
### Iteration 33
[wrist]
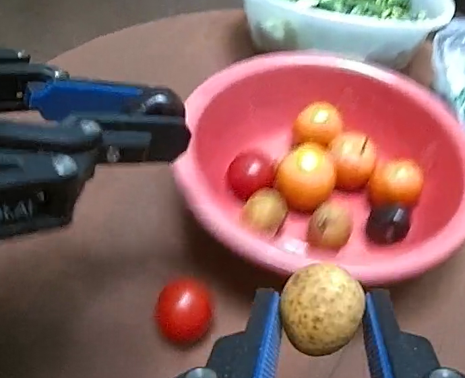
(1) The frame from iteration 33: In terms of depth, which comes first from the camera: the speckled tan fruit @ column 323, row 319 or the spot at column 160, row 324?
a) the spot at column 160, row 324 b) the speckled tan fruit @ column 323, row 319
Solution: b

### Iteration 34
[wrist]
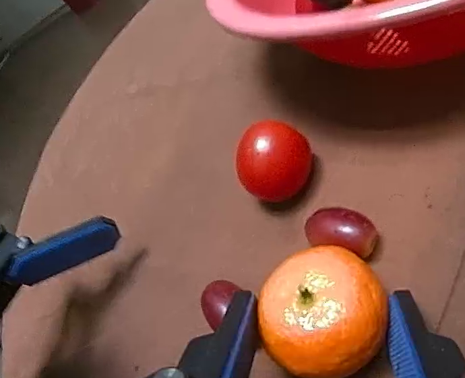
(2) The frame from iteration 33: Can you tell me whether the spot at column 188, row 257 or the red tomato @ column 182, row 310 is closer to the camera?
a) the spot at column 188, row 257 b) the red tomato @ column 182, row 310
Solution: b
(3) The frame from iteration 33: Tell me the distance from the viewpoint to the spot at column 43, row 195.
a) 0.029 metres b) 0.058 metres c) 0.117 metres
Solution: c
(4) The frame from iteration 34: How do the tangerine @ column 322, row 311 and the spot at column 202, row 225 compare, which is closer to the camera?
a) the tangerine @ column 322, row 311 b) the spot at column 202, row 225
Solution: a
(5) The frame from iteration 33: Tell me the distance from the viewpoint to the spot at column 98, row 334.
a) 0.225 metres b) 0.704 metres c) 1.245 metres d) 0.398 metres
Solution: a
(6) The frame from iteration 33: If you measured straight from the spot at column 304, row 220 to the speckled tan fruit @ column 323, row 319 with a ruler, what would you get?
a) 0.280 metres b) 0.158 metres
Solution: b
